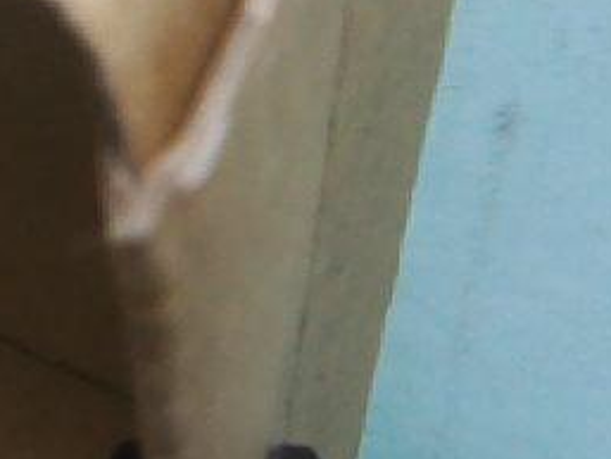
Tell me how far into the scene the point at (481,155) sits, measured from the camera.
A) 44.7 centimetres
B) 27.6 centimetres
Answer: B
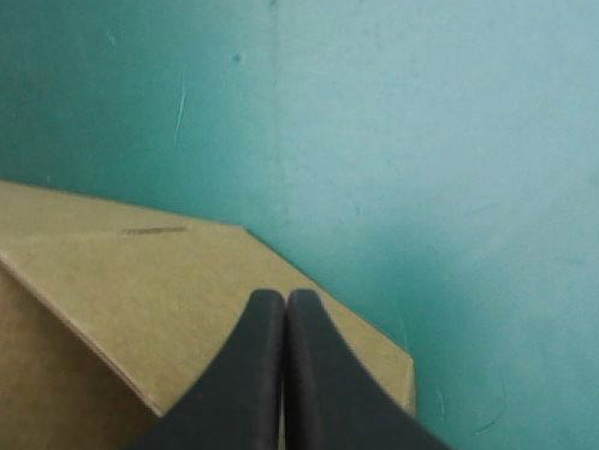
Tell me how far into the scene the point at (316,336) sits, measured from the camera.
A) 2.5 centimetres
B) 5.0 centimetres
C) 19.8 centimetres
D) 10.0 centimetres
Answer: D
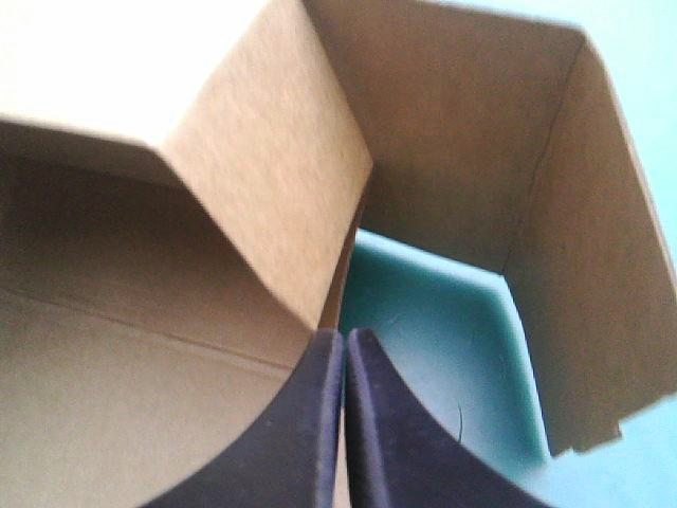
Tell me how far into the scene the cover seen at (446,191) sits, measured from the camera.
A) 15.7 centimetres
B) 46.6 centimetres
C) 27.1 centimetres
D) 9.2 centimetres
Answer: C
